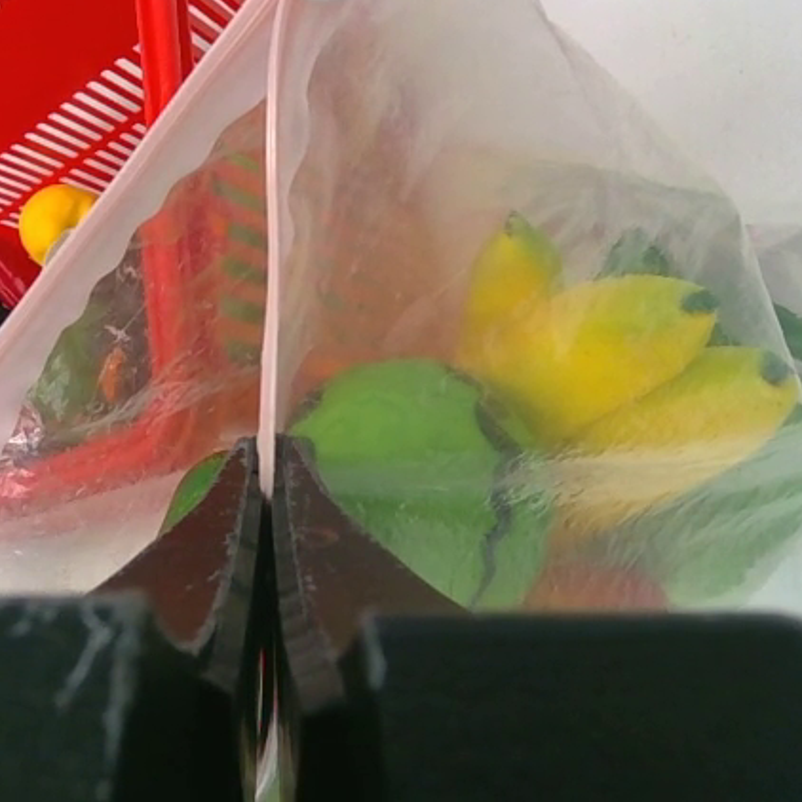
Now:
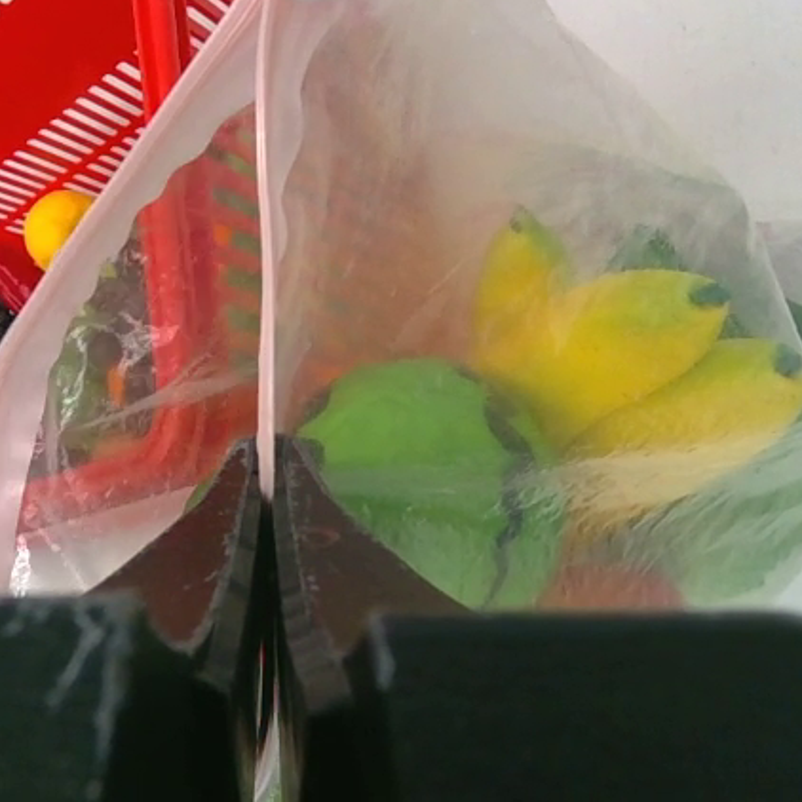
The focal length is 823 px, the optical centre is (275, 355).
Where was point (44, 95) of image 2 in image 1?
[42, 90]
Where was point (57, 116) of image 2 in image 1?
[55, 111]
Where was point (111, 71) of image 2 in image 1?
[109, 66]
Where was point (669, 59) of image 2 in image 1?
[660, 66]
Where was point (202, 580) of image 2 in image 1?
on the gripper
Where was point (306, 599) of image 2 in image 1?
on the gripper
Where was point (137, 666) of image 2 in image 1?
on the gripper
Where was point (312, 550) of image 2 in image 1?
on the gripper
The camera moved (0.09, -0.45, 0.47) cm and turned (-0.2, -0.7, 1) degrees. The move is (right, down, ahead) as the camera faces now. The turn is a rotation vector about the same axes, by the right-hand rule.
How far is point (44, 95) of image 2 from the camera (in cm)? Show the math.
Same point in image 1: (42, 90)
Lens distortion: small
With the camera's turn undone = (42, 90) rotated by (0.2, 0.7, -1) degrees = (48, 92)
Parallax in x = 48 - 44 = 4 px, too small to triangulate
Depth by eye: about 52.0 cm
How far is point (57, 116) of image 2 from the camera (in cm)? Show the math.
Same point in image 1: (55, 111)
Lens distortion: small
With the camera's turn undone = (55, 111) rotated by (0.2, 0.7, -1) degrees = (61, 112)
Parallax in x = 61 - 57 = 4 px, too small to triangulate
Depth by eye: about 54.0 cm
